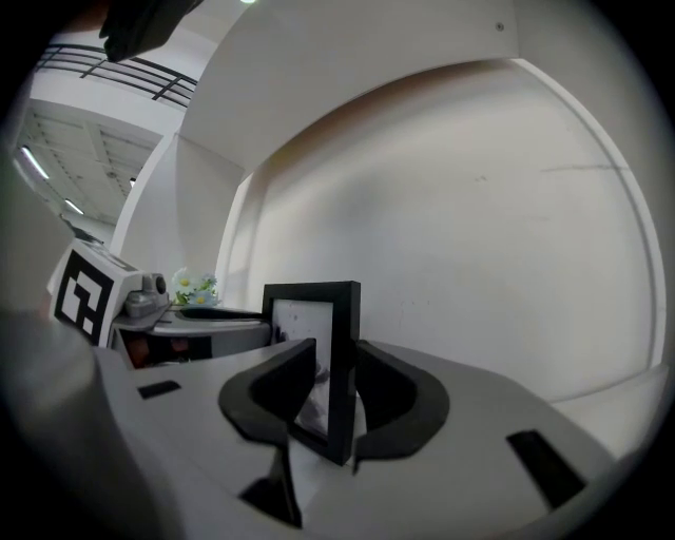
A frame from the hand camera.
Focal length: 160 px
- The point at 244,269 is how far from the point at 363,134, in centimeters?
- I get 45.5 centimeters.
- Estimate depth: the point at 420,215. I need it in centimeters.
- Depth: 15.6 centimeters.
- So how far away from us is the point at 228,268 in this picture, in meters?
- Close to 0.533 meters.
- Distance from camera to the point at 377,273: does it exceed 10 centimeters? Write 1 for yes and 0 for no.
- 1
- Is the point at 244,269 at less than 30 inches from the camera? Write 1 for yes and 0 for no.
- 1
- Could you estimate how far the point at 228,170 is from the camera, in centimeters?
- Somewhere near 35.6 centimeters.
